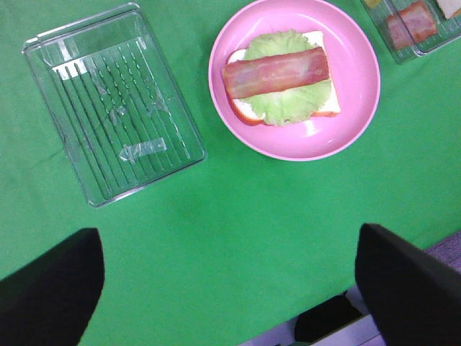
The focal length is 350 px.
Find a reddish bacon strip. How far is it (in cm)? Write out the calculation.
Position in the image: (264, 75)
Endpoints: (224, 82), (327, 63)
Span in pixels = √((327 − 224)² + (82 − 63)²) = 105 px
Physical span ≈ 12.7 cm
Distance from the camera = focal length × physical span / span in pixels = 350 × 12.7 / 105 = 42.3 cm
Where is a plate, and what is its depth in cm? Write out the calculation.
Position in the image: (315, 138)
Endpoints: (209, 80), (379, 80)
Span in pixels = 379 − 209 = 170 px
Physical span ≈ 20.9 cm
Distance from the camera = focal length × physical span / span in pixels = 350 × 20.9 / 170 = 43.0 cm
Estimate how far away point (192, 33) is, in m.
0.453
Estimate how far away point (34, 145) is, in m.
0.414
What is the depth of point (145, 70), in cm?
43.8
